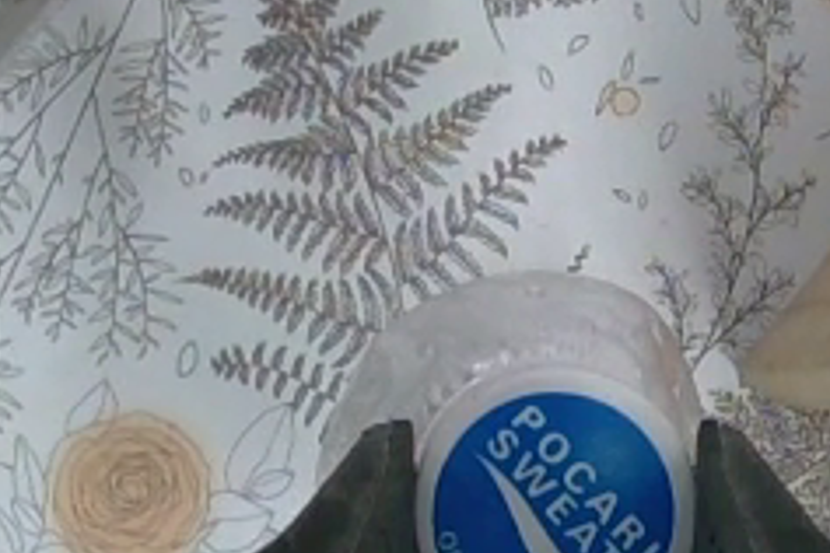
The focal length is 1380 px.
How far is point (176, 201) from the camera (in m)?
0.349
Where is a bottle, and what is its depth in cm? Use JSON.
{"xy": [548, 390], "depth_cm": 13.1}
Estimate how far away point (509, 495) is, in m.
0.131
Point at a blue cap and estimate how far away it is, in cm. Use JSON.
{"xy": [555, 474], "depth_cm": 13.2}
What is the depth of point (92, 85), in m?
0.349
